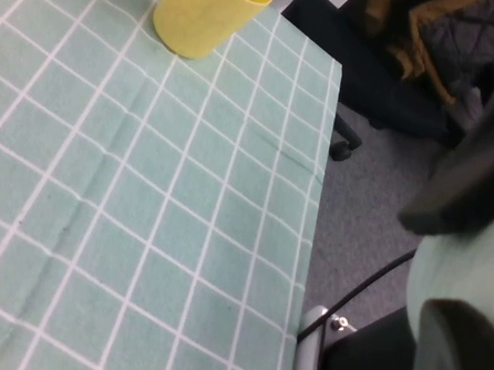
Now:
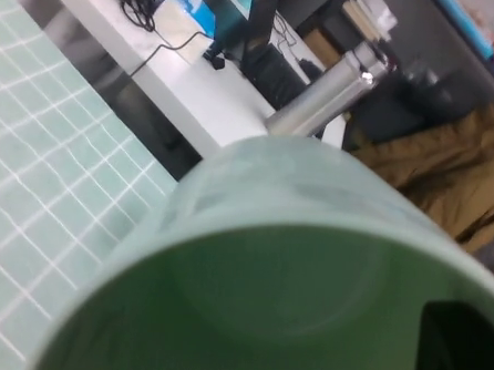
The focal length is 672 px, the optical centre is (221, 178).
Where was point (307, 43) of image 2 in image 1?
out of view
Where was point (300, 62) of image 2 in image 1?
out of view
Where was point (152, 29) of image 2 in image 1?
out of view
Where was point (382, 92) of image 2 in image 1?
out of view
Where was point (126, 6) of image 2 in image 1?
out of view
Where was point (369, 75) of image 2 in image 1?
out of view
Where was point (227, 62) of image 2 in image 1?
out of view
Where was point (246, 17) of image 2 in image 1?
out of view
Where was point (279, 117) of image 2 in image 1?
out of view
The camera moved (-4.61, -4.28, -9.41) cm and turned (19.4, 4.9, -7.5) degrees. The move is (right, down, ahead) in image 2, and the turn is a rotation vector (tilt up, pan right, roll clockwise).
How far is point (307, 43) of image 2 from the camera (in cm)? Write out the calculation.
Match in image 1: out of view, so can't triangulate
Depth by eye: about 246.6 cm
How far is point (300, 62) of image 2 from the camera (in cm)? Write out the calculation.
Match in image 1: out of view, so can't triangulate
Depth by eye: about 180.3 cm
